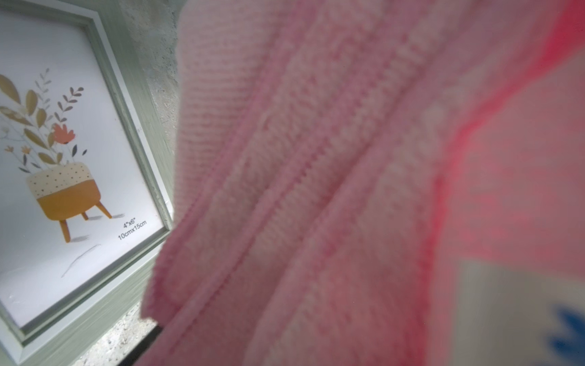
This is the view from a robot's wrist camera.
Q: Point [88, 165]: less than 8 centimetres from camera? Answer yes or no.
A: No
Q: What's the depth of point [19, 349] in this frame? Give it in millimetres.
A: That's 108 millimetres.
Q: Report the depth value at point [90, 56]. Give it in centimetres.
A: Estimated at 15.3 centimetres.
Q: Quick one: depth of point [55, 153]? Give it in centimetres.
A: I'd say 12.8 centimetres.
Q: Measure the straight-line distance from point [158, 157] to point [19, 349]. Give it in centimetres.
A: approx 13.1 centimetres
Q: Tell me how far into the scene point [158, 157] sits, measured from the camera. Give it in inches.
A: That's 7.5 inches.
